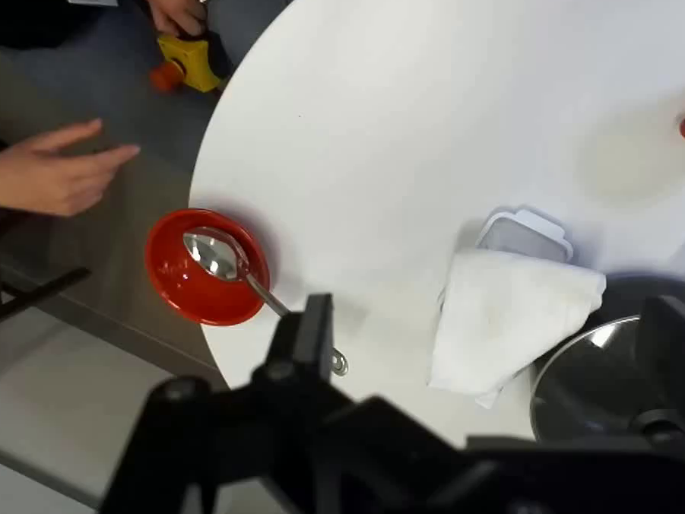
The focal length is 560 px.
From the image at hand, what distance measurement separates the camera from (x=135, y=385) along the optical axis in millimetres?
1767

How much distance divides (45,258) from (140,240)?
39.3 centimetres

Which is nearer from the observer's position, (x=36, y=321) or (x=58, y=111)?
(x=58, y=111)

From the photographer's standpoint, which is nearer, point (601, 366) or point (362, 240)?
point (601, 366)

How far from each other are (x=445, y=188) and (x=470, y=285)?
12.3 cm

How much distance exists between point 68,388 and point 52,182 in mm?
1245

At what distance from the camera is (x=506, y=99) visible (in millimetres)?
578

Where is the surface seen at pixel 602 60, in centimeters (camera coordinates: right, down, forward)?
(25.8, -19.5, 53.6)

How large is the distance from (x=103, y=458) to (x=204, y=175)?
1.129 m

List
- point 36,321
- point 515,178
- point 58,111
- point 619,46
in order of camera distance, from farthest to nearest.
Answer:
1. point 36,321
2. point 58,111
3. point 515,178
4. point 619,46

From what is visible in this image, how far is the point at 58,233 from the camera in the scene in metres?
1.878

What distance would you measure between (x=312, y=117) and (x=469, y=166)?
191 mm

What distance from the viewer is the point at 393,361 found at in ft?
2.535

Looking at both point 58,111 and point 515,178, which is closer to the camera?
point 515,178

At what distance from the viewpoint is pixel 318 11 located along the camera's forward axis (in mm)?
596

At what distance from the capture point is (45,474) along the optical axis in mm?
1454

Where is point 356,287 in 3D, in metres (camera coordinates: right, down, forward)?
(0.020, 0.039, 0.735)

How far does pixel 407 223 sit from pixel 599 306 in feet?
0.779

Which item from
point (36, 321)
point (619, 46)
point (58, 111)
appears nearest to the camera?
point (619, 46)

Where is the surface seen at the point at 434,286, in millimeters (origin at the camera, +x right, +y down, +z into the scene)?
(117, 37, 703)

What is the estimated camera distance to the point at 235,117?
682 millimetres

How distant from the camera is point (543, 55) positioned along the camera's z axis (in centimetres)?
54.9

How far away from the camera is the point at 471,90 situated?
1.915ft
